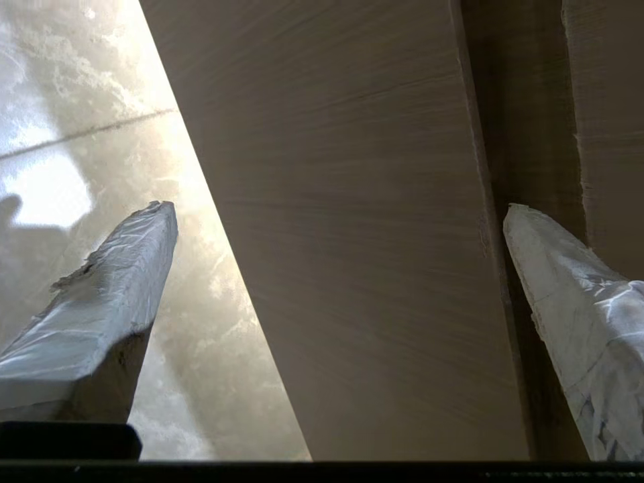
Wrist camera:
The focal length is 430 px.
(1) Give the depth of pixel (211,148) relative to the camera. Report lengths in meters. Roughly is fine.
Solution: 0.32
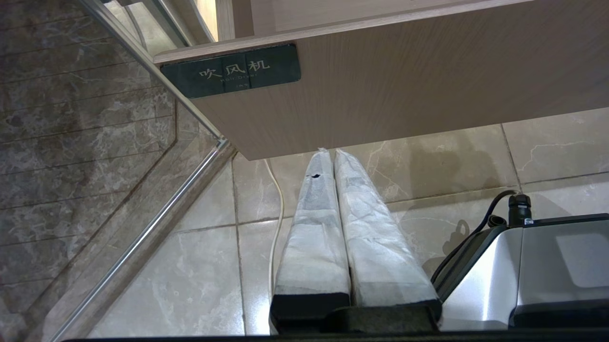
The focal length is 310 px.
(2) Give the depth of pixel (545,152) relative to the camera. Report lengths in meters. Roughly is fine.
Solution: 0.62
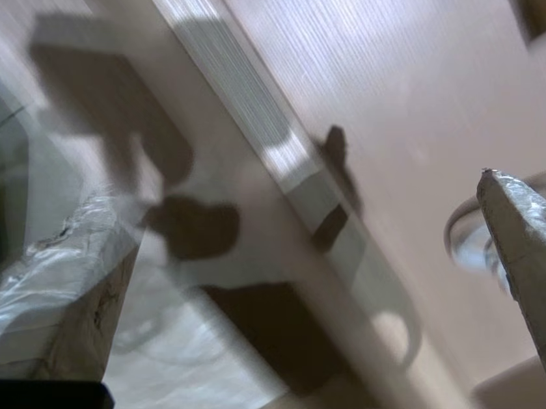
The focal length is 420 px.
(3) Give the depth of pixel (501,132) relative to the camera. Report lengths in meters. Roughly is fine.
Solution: 0.29
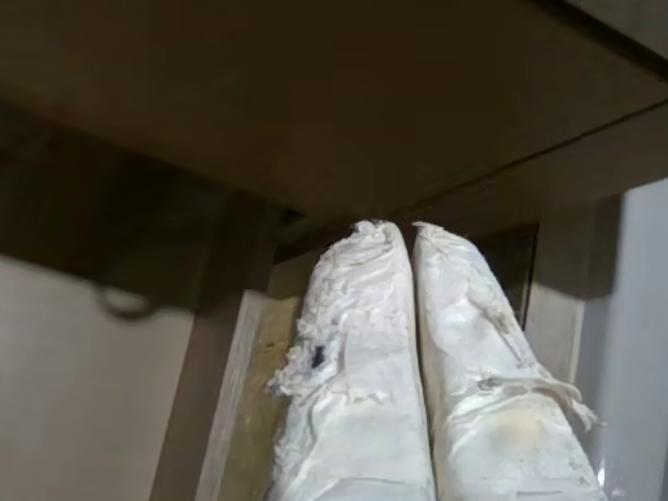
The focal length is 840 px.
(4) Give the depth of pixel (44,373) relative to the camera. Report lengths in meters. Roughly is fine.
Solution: 0.70
